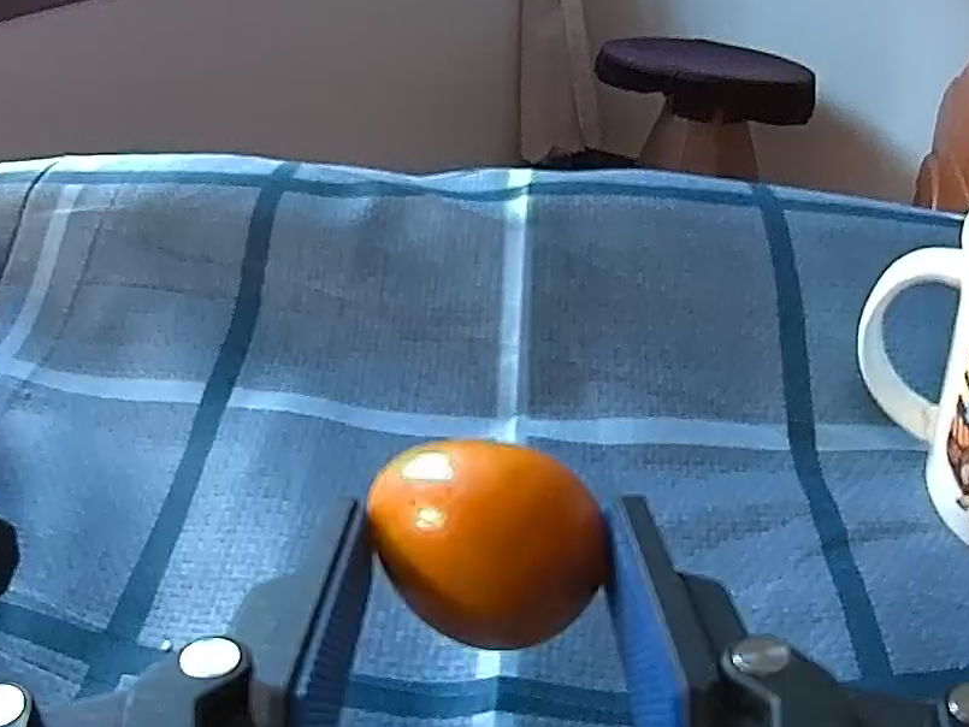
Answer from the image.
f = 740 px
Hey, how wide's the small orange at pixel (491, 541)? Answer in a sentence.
The breadth of the small orange at pixel (491, 541) is about 0.036 metres.
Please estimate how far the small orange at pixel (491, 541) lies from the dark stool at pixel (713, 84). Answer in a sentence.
As the crow flies, the small orange at pixel (491, 541) to the dark stool at pixel (713, 84) is 1.857 metres.
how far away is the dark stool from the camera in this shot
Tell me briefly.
The depth of the dark stool is 1.739 metres.
